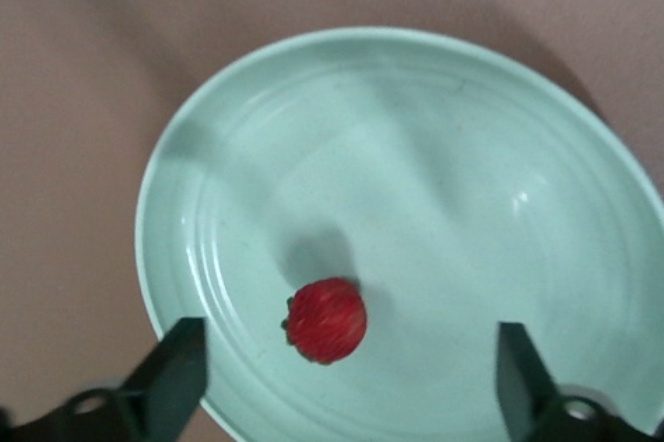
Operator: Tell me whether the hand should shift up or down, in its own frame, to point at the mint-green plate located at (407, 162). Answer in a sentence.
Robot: For pointing at the mint-green plate located at (407, 162), the required vertical shift in gripper coordinates is up.
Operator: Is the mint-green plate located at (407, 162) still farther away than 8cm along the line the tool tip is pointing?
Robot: no
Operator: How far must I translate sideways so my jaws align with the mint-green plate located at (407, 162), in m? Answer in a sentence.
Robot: The left/right gap between the gripper fingers and the mint-green plate located at (407, 162) measures 0.018m to the right.
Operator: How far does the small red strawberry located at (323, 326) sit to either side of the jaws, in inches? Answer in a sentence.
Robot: Laterally, the small red strawberry located at (323, 326) lies away from the gripper tips by 0.5in to the left.
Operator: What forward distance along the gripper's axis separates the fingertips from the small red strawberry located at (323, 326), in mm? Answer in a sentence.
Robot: In the gripper's forward direction, the gap from the tips to the small red strawberry located at (323, 326) measures 36mm.
